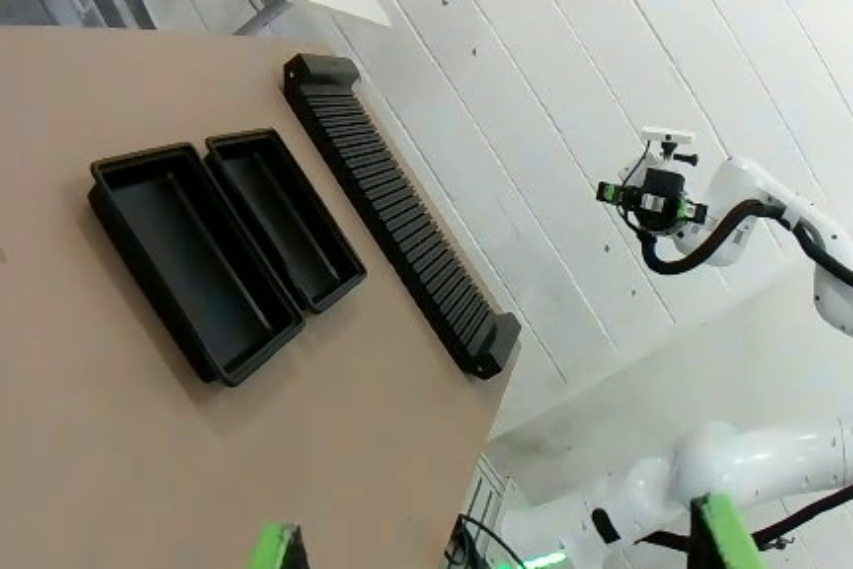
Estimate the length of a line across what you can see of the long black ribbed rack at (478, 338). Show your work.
Actual size ≈ 47.0 cm
Edge pixels: (303, 56), (502, 368)
Size in the image = √((502 - 303)² + (368 - 56)²) = 370 px
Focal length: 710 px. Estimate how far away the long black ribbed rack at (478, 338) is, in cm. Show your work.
Distance from the camera = focal length × actual size / size in the image = 710 × 47.0 / 370 = 90.2 cm
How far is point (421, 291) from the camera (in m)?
0.875
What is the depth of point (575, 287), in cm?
205.4
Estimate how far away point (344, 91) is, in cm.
95.0
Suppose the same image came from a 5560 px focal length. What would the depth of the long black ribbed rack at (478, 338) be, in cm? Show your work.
Distance from the camera = focal length × actual size / size in the image = 5560 × 47.0 / 370 = 706.3 cm
